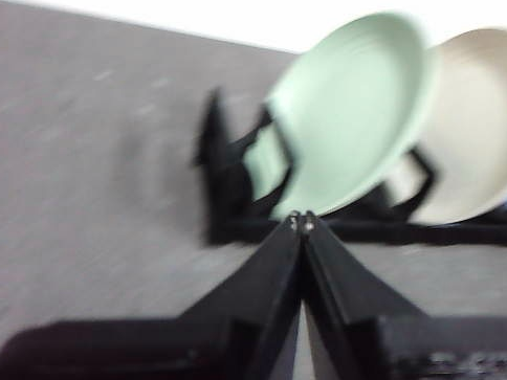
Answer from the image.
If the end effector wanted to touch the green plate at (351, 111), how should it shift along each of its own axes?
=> right by 0.045 m, down by 0.059 m, forward by 0.285 m
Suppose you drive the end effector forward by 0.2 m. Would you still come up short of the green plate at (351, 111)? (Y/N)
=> Y
